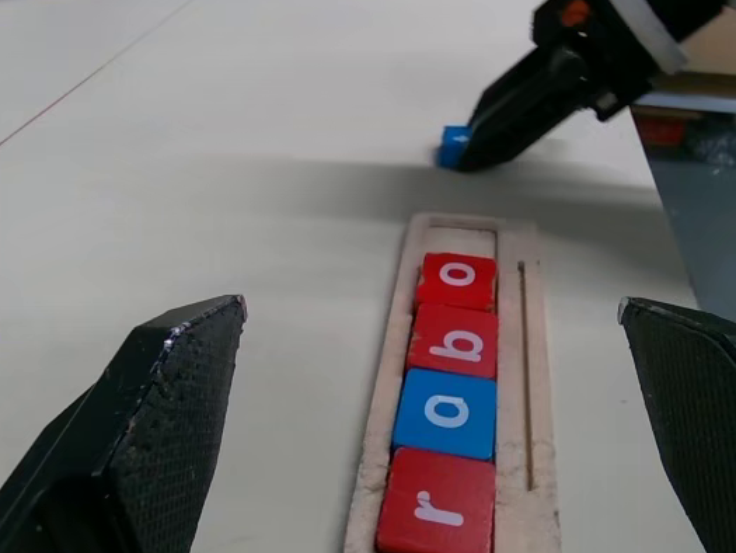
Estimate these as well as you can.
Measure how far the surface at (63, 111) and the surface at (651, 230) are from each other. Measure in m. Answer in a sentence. Measured point to point, the surface at (63, 111) and the surface at (651, 230) are 0.394 m apart.
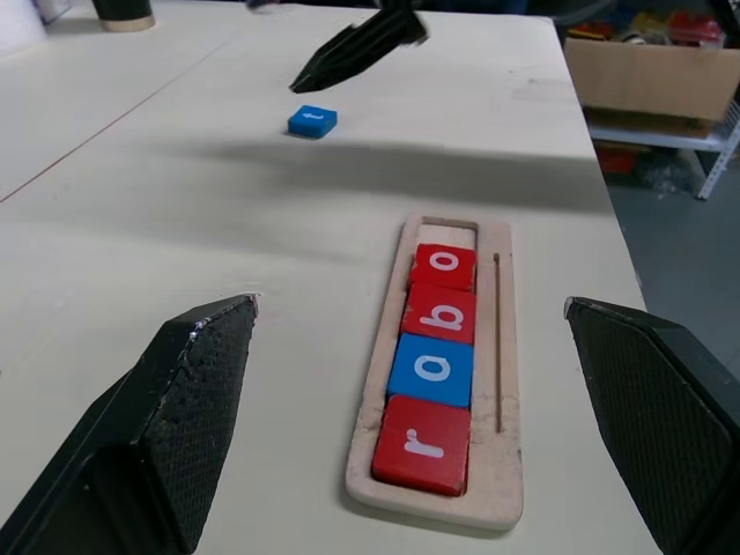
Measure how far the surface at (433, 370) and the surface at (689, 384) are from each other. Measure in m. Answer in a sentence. Measured point to point, the surface at (433, 370) and the surface at (689, 384) are 0.135 m apart.
